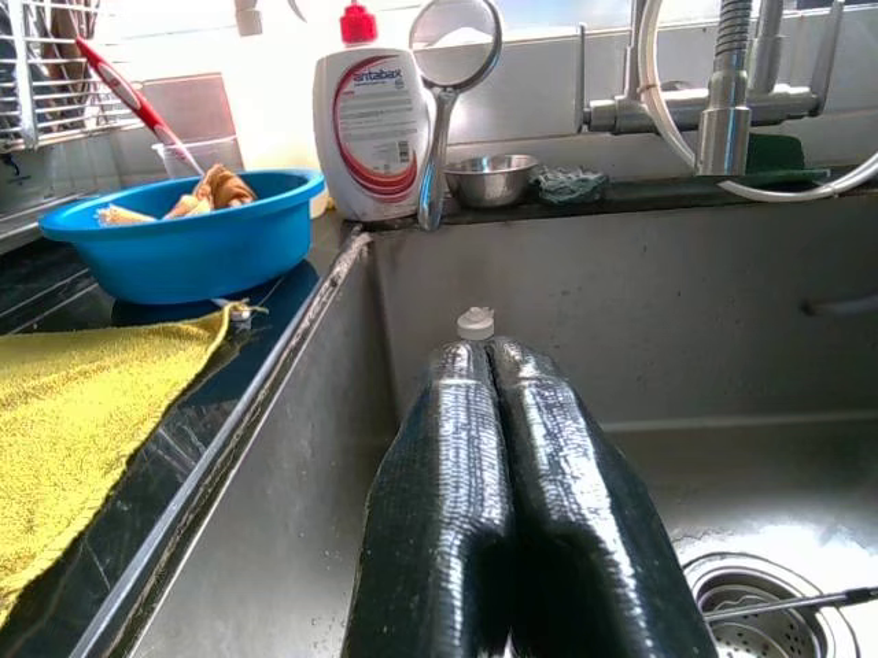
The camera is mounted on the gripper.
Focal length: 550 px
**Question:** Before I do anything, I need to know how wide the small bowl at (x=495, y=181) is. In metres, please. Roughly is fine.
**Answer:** 0.07 m

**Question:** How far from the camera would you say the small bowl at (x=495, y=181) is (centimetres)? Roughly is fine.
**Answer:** I'd estimate 44 cm.

